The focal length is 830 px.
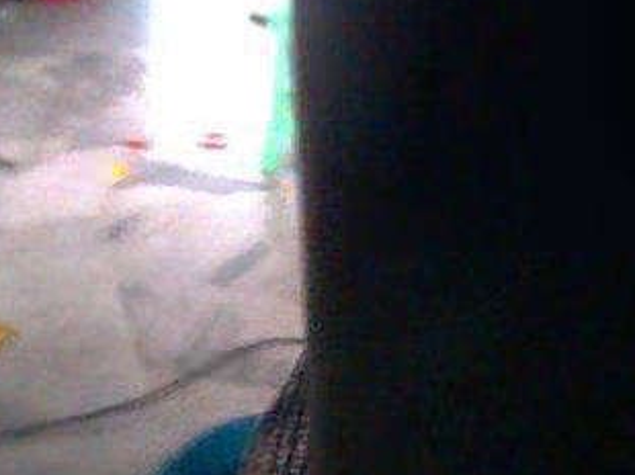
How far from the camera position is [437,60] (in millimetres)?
47

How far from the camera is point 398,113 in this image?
49 millimetres

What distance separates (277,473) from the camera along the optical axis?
0.073 m

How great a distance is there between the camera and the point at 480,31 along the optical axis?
0.046m
